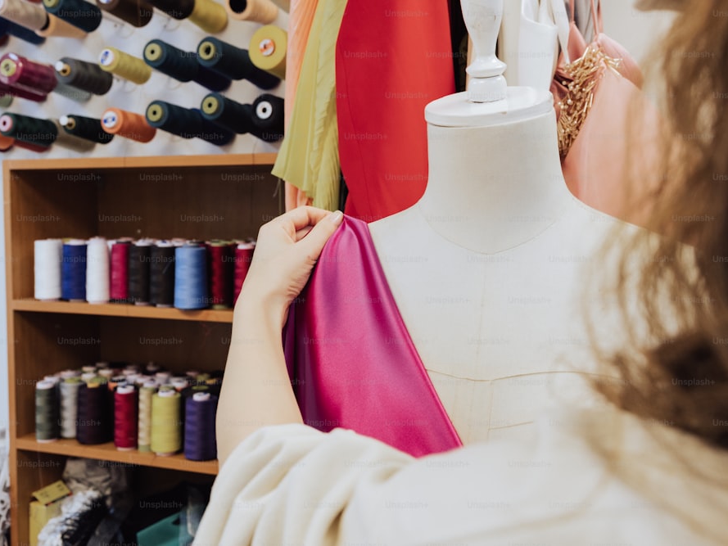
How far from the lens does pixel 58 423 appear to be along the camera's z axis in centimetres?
164

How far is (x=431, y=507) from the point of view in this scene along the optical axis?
0.32 m

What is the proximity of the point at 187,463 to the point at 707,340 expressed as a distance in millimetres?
1418

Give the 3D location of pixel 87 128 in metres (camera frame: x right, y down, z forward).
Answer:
(-0.84, -0.44, 1.75)

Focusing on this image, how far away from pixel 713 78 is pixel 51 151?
220cm

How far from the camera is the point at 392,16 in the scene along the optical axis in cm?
85

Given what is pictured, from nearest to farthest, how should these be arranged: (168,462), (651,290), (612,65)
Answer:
(651,290) → (612,65) → (168,462)

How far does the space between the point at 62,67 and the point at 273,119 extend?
723 millimetres

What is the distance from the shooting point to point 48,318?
1749 millimetres

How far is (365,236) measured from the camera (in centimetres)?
70

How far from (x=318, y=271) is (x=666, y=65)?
0.45 m

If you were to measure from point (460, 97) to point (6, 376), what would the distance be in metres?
2.14

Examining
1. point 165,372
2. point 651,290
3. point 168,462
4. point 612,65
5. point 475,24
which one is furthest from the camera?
point 165,372

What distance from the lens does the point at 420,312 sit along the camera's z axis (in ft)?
2.18

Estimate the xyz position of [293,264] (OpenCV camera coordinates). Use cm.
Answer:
(-8, -1, 67)

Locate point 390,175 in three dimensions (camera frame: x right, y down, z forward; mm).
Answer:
(40, -147, 864)

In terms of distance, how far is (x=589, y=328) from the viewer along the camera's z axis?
36 cm

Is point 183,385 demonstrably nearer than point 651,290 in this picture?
No

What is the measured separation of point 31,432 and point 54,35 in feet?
4.05

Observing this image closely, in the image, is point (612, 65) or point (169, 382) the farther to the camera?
point (169, 382)

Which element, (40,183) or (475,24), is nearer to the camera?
(475,24)

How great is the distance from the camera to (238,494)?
16.3 inches

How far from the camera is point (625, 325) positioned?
336 millimetres
